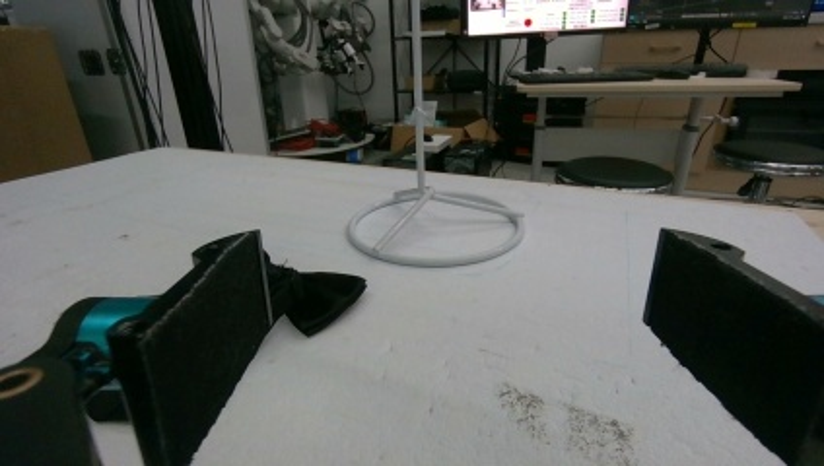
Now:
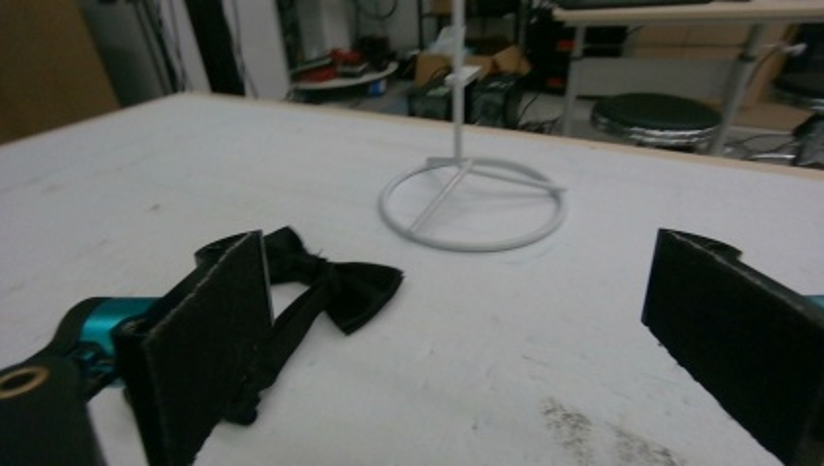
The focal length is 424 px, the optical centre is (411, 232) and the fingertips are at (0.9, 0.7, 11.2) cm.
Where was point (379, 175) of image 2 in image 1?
[349, 208]
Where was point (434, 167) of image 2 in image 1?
[402, 201]
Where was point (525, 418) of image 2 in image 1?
[481, 400]
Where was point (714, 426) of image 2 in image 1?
[659, 399]
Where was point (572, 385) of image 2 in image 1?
[526, 372]
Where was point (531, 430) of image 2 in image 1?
[486, 410]
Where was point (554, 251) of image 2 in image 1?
[511, 265]
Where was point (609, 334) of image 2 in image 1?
[562, 329]
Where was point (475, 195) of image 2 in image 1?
[438, 222]
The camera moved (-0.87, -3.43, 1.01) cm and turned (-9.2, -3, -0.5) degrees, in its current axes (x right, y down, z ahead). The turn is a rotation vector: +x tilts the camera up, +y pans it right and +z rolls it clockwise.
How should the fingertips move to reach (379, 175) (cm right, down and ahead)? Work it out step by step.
Match in image 1: (349, 208)
Lens distortion: small
Without the rotation = (349, 208) rotated by (9.2, 3, 0.5) degrees = (371, 138)
Shift in y = 138 − 175 = -37 px
Pixels from centre = 138 − 232 = -94 px
Depth = (focal length × move down − pixels from centre × move ahead) ÷ shift = (424 × (-3.43) − (-94) × 1.01) ÷ (-37) = (-1454.32 − (-94.94)) ÷ (-37) = -1359.38 ÷ (-37) = 36.7 cm
Right of the camera = (x − centre x) × depth ÷ focal length = (379 − 411) × 36.7 ÷ 424 = -2.8 cm
Down from the camera = (y − centre y) × depth ÷ focal length = (175 − 232) × 36.7 ÷ 424 = -4.9 cm
From the fingertips = (right, down, depth) − fingertips = (-2.8, -4.9, 36.7) − (0.9, 0.7, 11.2) = (-3.7, -5.6, 25.5) cm
Between the fingers? no
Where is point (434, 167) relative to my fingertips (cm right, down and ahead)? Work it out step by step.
Match in image 1: (402, 201)
Lens distortion: small
Without the rotation = (402, 201) rotated by (9.2, 3, 0.5) degrees = (425, 131)
Shift in y = 131 − 167 = -36 px
Pixels from centre = 131 − 232 = -101 px
Depth = (focal length × move down − pixels from centre × move ahead) ÷ shift = (424 × (-3.43) − (-101) × 1.01) ÷ (-36) = (-1454.32 − (-102.01)) ÷ (-36) = -1352.31 ÷ (-36) = 37.6 cm
Right of the camera = (x − centre x) × depth ÷ focal length = (434 − 411) × 37.6 ÷ 424 = 2.0 cm
Down from the camera = (y − centre y) × depth ÷ focal length = (167 − 232) × 37.6 ÷ 424 = -5.8 cm
From the fingertips = (right, down, depth) − fingertips = (2.0, -5.8, 37.6) − (0.9, 0.7, 11.2) = (1.1, -6.5, 26.4) cm
Between the fingers? no
